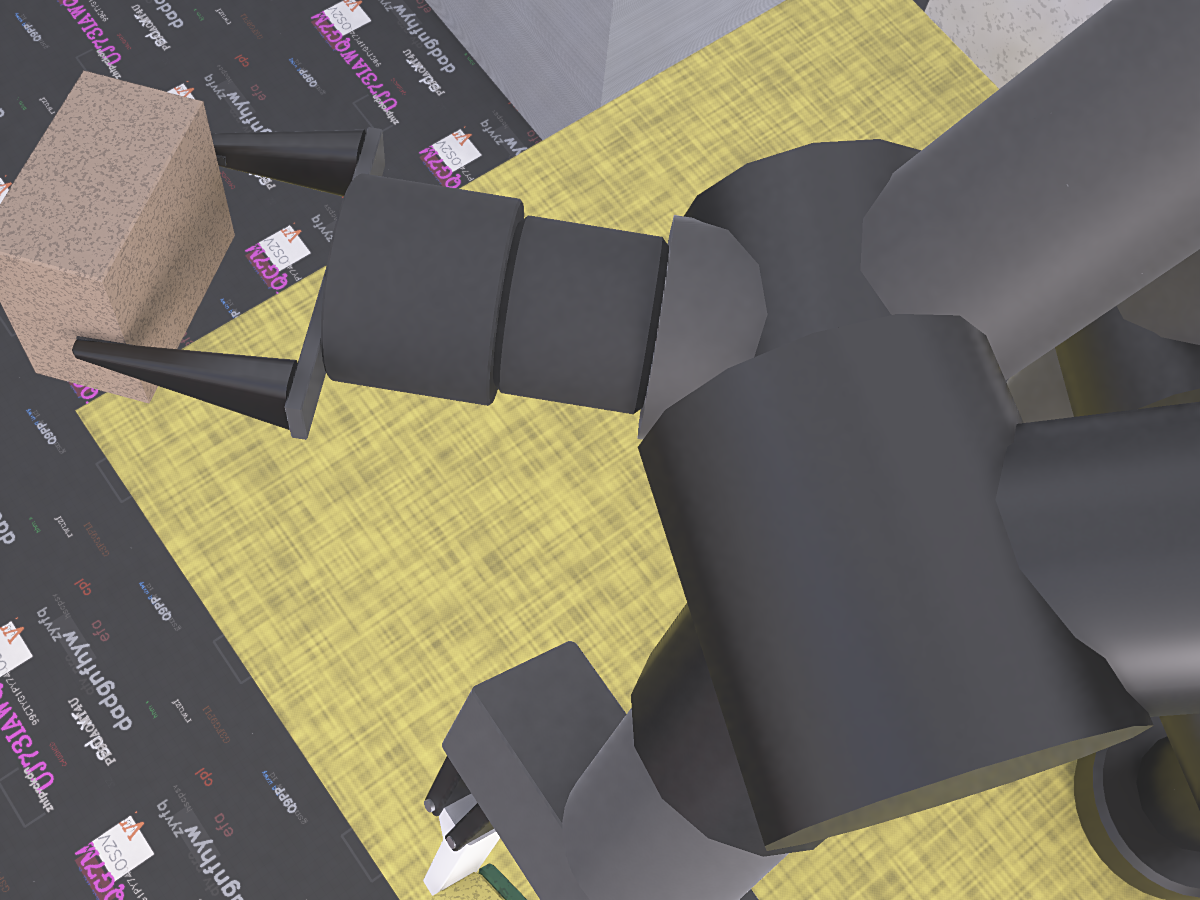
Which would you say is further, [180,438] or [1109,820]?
[180,438]

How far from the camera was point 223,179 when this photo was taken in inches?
77.30

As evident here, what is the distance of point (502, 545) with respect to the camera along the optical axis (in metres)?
0.825

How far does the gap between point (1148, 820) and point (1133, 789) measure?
0.057ft

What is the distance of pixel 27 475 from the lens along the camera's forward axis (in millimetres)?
1776

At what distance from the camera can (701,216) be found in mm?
509

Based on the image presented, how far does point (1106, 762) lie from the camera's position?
766 millimetres

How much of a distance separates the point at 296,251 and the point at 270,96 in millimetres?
263

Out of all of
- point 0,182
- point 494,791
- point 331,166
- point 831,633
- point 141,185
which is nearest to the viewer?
point 831,633

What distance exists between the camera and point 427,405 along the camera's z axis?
85.6 cm

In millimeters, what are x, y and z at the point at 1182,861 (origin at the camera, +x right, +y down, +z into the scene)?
(313, 221, 748)

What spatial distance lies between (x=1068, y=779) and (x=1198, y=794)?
0.386 feet

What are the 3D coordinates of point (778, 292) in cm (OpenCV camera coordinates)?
(6.1, -5.4, 47.6)

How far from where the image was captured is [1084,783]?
2.548 feet

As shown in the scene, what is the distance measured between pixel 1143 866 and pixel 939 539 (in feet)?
1.866

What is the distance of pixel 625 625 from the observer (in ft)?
2.663

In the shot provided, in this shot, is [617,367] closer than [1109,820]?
Yes

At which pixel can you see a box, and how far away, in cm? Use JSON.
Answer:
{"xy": [112, 229], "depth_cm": 47.2}
